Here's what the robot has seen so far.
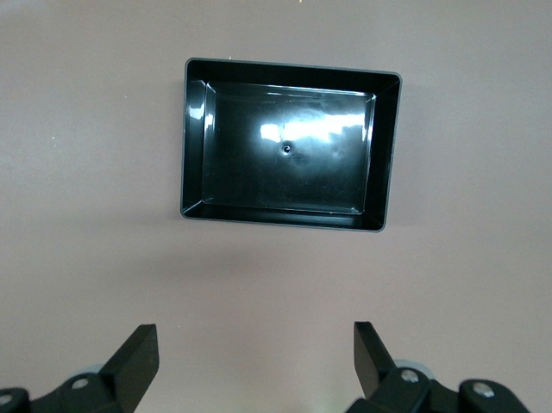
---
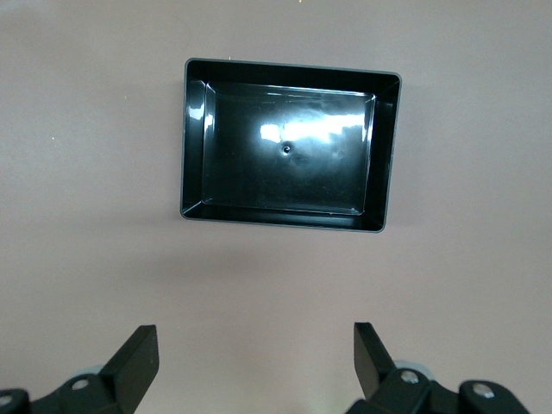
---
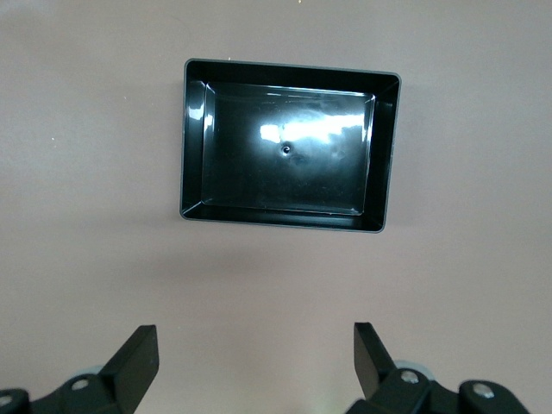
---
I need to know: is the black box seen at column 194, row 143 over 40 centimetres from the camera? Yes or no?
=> Yes
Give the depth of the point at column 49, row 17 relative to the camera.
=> 57.1 centimetres
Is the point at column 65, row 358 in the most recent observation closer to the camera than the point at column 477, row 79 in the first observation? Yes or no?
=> No
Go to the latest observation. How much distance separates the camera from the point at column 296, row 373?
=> 66.2 centimetres
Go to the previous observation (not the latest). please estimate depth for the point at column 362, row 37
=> 56.8 centimetres
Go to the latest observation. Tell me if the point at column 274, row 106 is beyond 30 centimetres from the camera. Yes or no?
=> Yes
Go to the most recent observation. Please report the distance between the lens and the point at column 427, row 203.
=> 60.8 centimetres
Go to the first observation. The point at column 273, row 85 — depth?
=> 58.4 centimetres
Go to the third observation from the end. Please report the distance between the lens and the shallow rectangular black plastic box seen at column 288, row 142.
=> 59.8 centimetres
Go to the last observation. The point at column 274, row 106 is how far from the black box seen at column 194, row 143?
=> 15.2 centimetres
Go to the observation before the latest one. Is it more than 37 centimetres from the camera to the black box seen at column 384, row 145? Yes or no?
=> Yes
